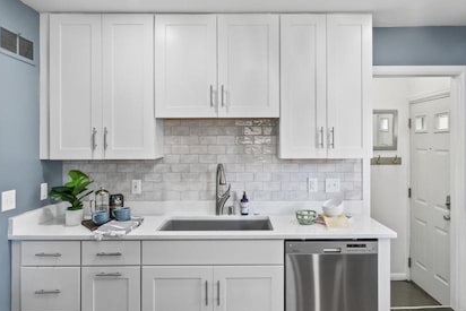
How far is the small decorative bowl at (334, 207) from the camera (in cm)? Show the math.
Edge pixels: (322, 208), (344, 208)
Physical size ≈ 15.9 cm
Size in pixels = 344 - 322 = 22 px
Focal length ≈ 390 px
Depth = focal length * physical size / size in pixels = 390 * 15.9 / 22 = 281.9 cm
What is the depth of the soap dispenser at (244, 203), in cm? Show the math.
Edge pixels: (244, 191), (244, 215)
Physical size ≈ 19.2 cm
Size in pixels = 215 - 191 = 24 px
Depth = focal length * physical size / size in pixels = 390 * 19.2 / 24 = 312.0 cm
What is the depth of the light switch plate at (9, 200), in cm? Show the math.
Edge pixels: (8, 190), (8, 211)
Physical size ≈ 13.4 cm
Size in pixels = 211 - 190 = 21 px
Depth = focal length * physical size / size in pixels = 390 * 13.4 / 21 = 248.9 cm
